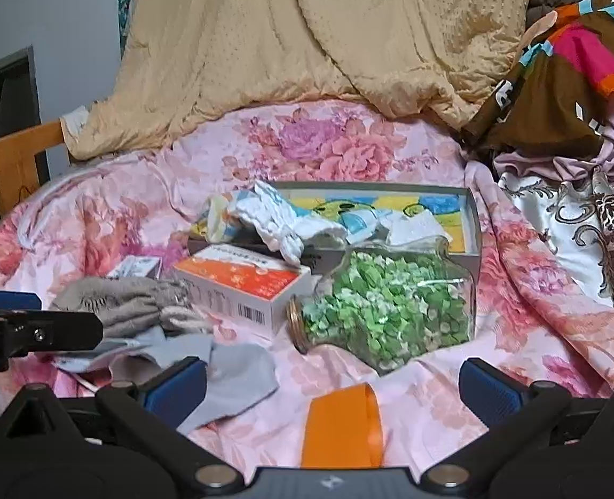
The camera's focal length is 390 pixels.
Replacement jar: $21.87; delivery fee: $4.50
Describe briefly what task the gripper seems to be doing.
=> Picking up or sorting household items
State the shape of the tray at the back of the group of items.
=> The tray is rectangular.
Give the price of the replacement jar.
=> $21.87
camera distance: the spot seen at (275,226) less than the beige cloth seen at (125,303)? Write 1 for yes and 0 for no.
=> 0
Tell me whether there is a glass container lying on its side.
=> Yes, a glass container is lying on its side.
